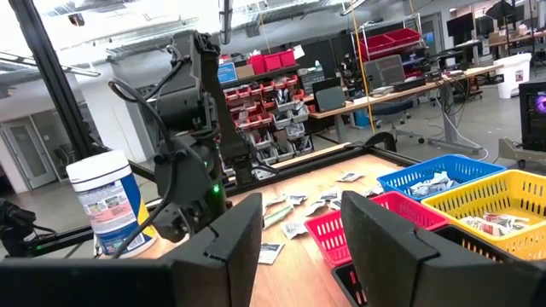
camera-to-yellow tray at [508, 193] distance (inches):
15.3
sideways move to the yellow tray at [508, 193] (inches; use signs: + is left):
-12.7
